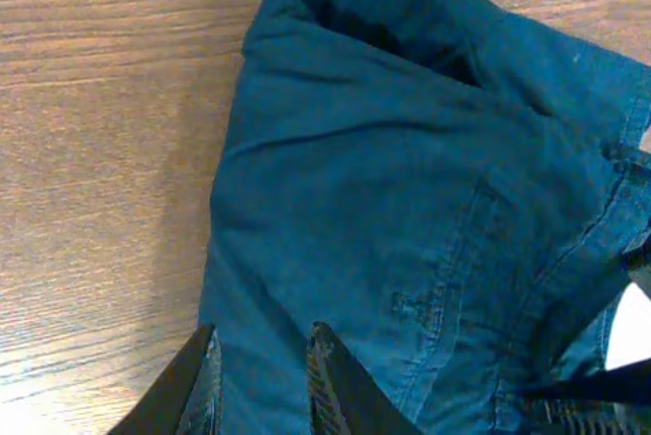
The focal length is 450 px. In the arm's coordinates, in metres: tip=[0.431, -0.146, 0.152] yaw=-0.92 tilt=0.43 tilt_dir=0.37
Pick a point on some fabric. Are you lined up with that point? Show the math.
Fabric: at (439, 188)
Where the gripper would land: (231, 237)
Error right in the picture ≈ 0.124 m
Error up in the picture ≈ 0.027 m
Picture right, in the arm's axes = (cos(yaw), sin(yaw)) = (cos(-0.92), sin(-0.92)) = (0.606, -0.796)
Picture up, in the arm's axes = (-sin(yaw), cos(yaw)) = (0.796, 0.606)
Move = error right × picture right + error up × picture up = 0.124 × (0.606, -0.796) + 0.027 × (0.796, 0.606) = (0.097, -0.082) m
New position = tip + move = (0.431, -0.146) + (0.097, -0.082) = (0.528, -0.228) m
Length of the move = √(0.097² + (-0.082)²) = 0.127 m
Lined up (within 0.02 m)? 0.127 ≥ 0.02, so no
